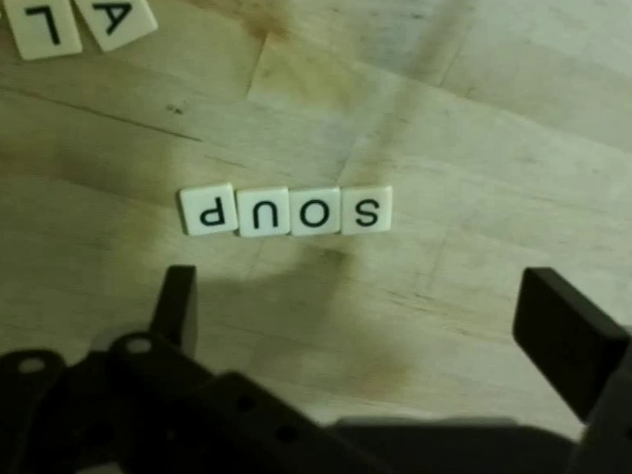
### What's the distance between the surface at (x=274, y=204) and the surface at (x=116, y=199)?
5.7 cm.

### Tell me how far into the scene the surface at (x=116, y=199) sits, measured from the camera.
20.5 cm.

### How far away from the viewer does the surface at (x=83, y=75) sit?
18.1 cm.

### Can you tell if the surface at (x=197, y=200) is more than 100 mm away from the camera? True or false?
True.

